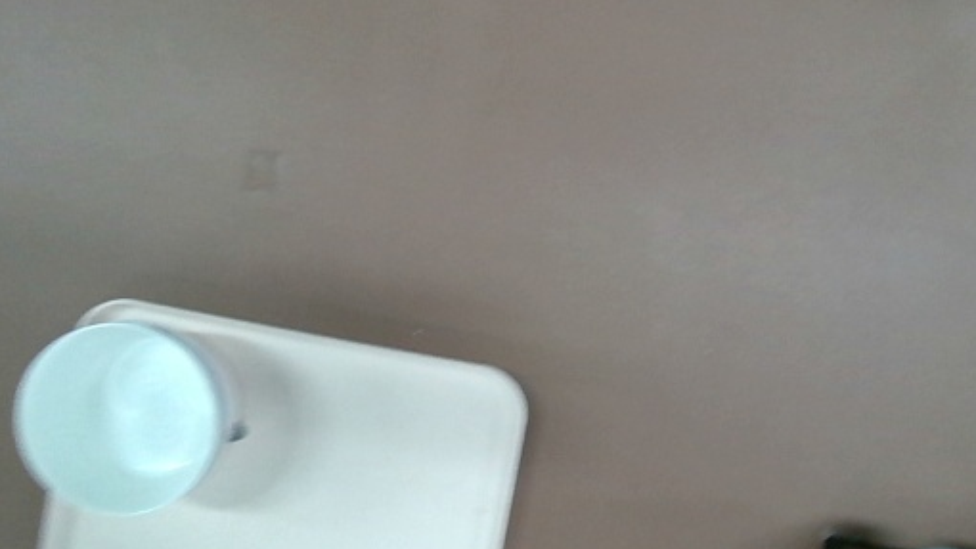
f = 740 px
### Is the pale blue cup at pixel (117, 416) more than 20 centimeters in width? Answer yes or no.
No

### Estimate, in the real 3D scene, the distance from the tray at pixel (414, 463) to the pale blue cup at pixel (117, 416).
20.0 centimeters

